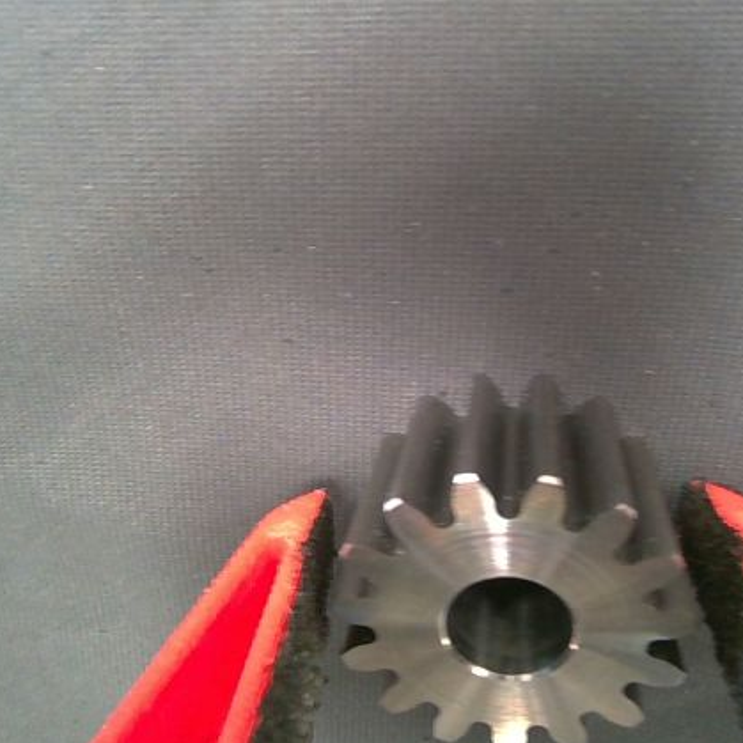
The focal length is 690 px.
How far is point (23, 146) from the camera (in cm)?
8.5
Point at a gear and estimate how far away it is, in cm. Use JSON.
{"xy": [504, 508], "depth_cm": 7.4}
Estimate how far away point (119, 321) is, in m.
0.094
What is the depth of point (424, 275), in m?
0.087
